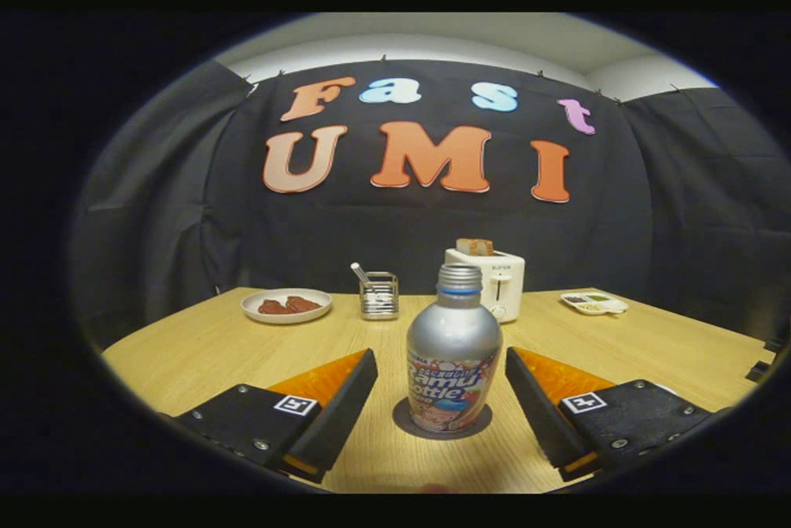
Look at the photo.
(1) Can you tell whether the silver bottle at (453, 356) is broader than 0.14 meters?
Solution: no
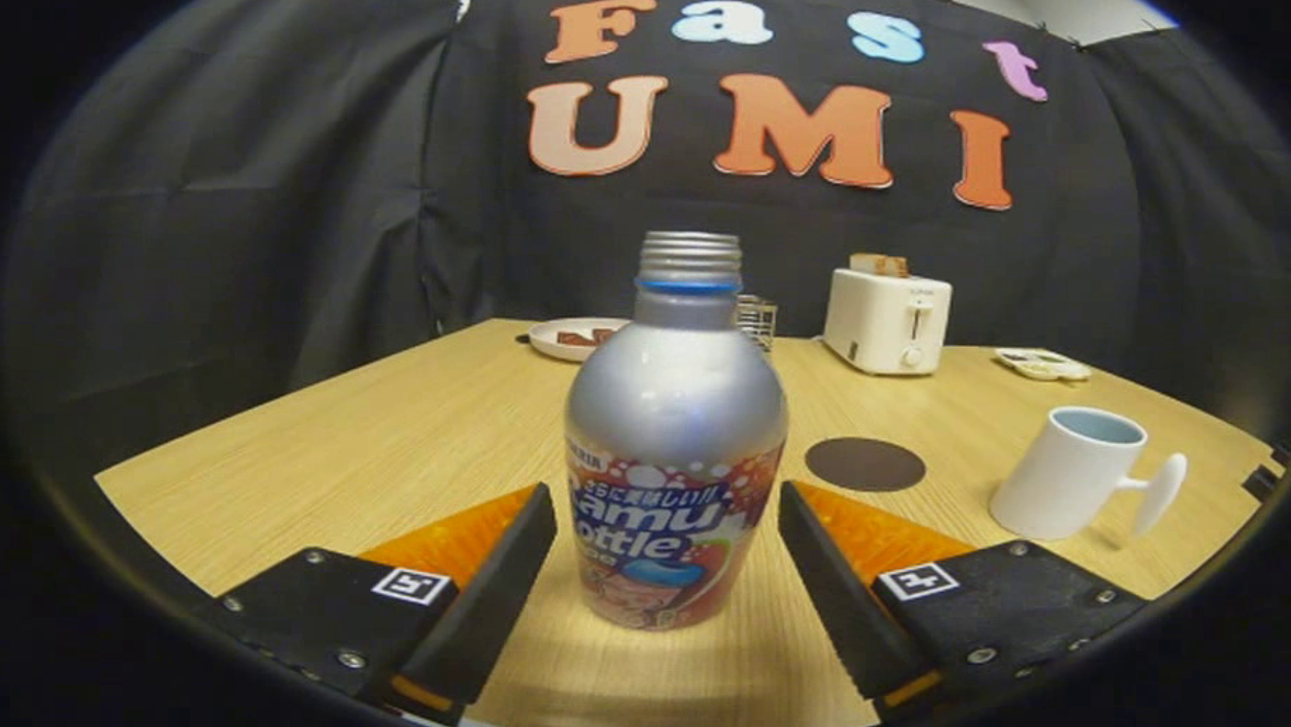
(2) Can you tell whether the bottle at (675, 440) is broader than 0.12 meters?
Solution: no
